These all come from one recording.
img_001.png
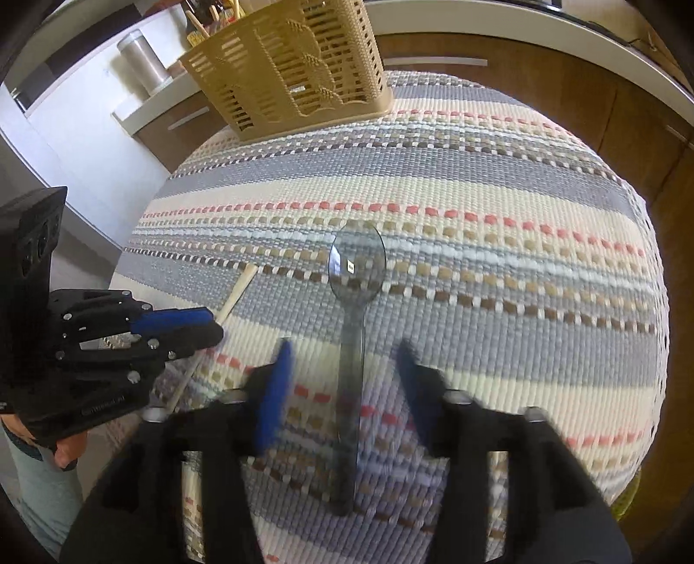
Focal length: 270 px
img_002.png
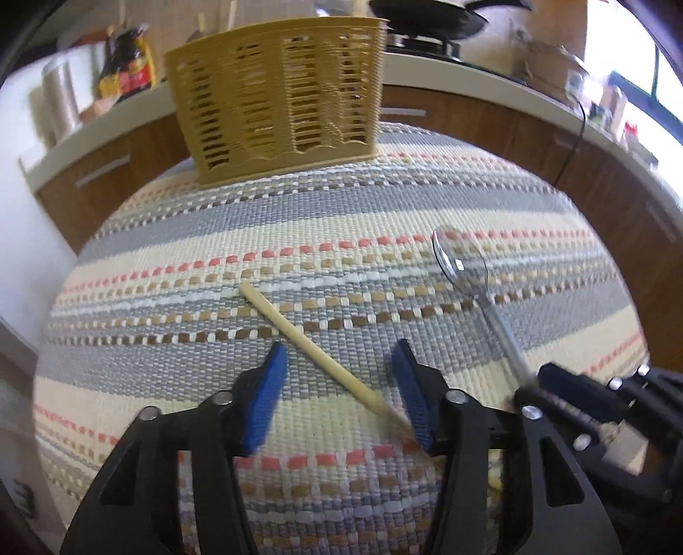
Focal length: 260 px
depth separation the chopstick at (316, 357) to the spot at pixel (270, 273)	1.3 inches
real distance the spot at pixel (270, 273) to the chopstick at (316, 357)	2.5 inches
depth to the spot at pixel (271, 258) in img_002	6.7 inches
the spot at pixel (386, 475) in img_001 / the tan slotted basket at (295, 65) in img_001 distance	12.2 inches
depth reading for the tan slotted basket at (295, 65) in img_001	7.0 inches
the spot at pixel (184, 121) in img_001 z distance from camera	16.4 inches
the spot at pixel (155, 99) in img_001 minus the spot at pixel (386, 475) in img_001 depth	9.2 inches
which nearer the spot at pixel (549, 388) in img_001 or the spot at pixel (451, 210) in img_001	the spot at pixel (549, 388) in img_001
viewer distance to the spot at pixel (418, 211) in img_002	7.8 inches
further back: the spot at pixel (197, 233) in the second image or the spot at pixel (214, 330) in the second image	the spot at pixel (197, 233) in the second image
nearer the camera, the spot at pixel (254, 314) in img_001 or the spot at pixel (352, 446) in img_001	the spot at pixel (352, 446) in img_001
